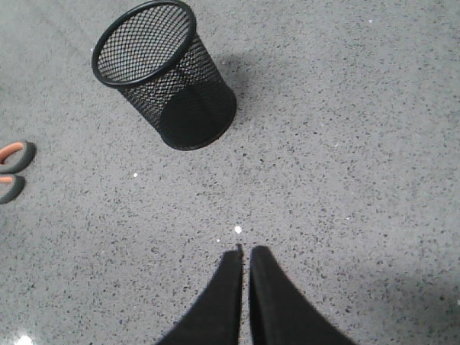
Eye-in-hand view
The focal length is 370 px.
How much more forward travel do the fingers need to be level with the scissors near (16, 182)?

roughly 26.9 cm

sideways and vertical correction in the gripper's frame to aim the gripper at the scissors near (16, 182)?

23.6 cm to the left; 7.4 cm down

